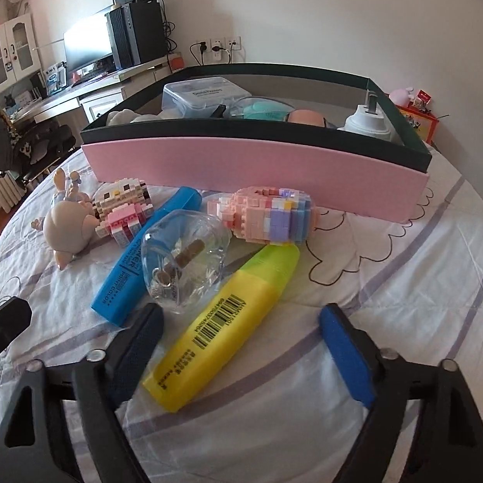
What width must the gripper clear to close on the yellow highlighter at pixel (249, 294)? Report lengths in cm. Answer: Around 2.3 centimeters.
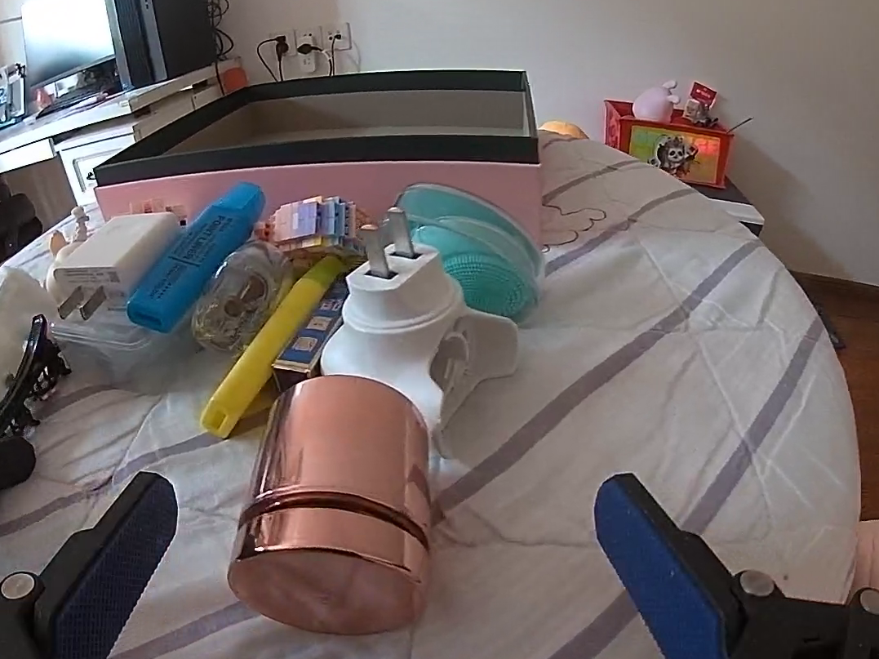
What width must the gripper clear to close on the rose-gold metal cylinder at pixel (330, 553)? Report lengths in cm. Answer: Around 4.0 centimeters.
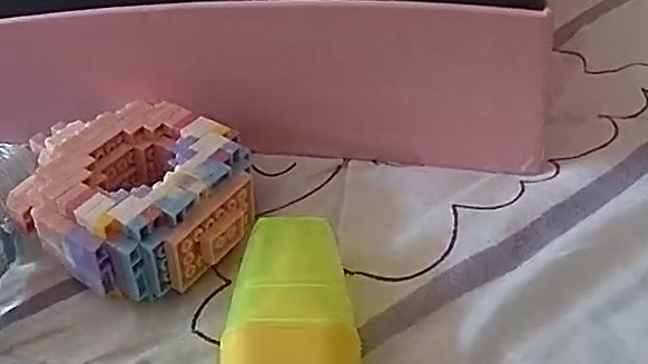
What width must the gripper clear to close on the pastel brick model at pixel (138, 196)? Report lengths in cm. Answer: Around 4.9 centimeters.
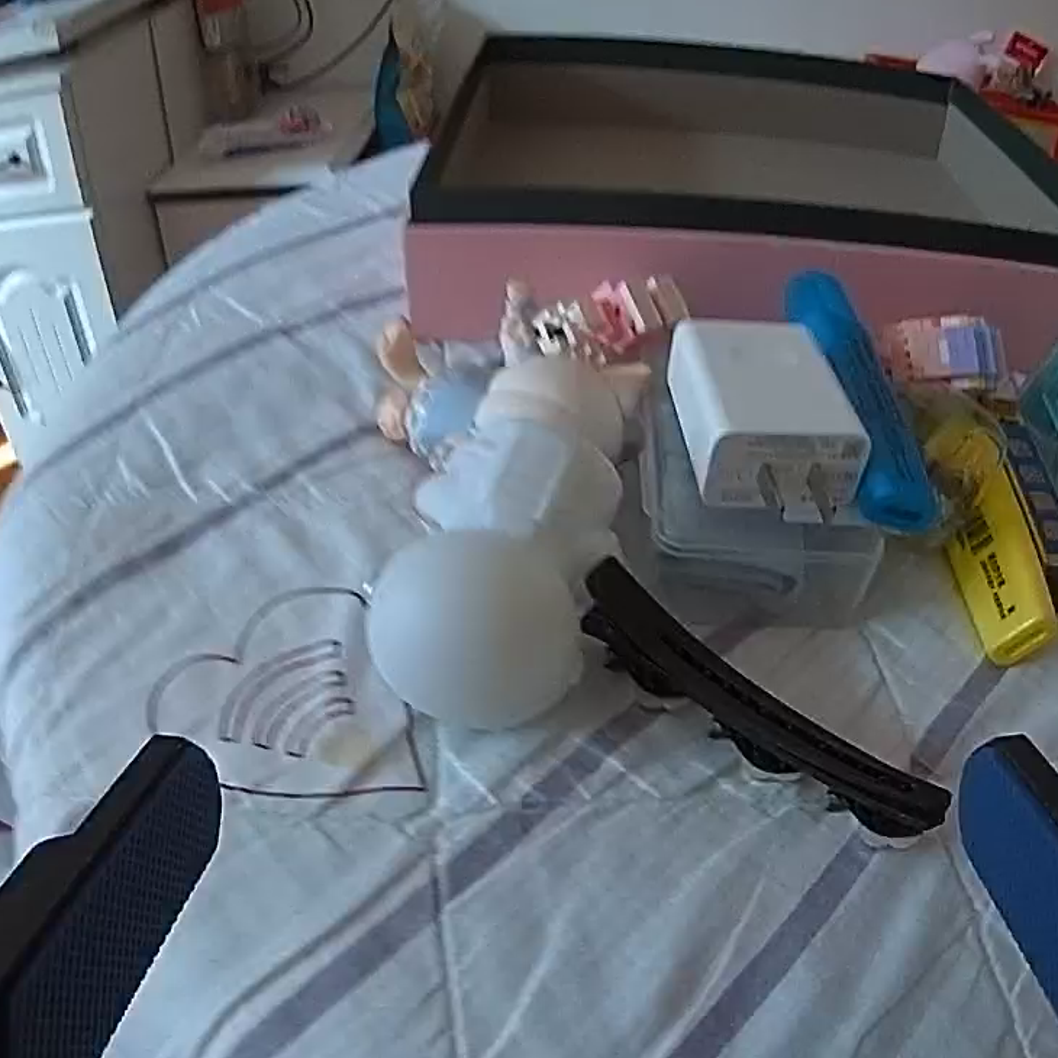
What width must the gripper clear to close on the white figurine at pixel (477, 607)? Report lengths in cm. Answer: Around 4.5 centimeters.
